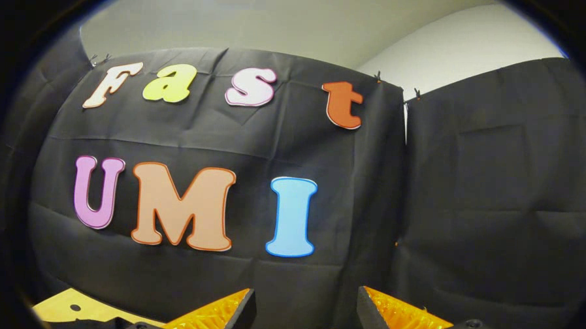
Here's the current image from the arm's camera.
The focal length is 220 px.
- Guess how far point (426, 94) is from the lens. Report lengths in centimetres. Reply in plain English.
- Roughly 110.1 centimeters from the viewpoint.
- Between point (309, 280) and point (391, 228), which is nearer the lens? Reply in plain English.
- It looks like point (309, 280) is nearer.
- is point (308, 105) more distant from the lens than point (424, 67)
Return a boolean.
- False
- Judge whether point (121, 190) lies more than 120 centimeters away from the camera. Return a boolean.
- False
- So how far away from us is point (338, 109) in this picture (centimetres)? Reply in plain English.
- Maybe 96.1 centimeters.
